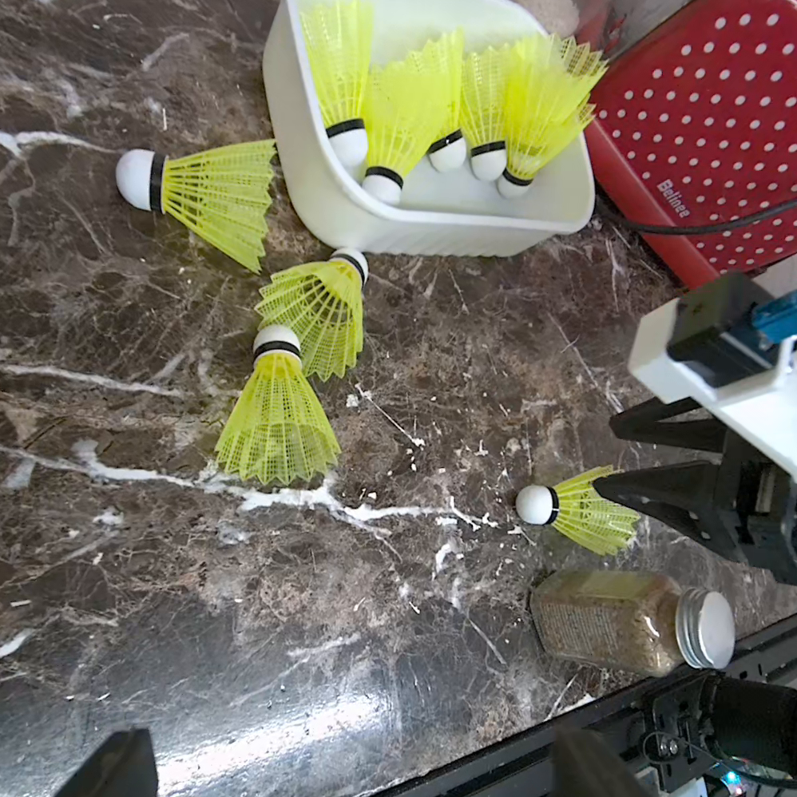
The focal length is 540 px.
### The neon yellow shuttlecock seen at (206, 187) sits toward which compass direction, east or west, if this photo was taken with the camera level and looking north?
west

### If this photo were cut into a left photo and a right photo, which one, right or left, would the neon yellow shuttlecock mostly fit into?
left

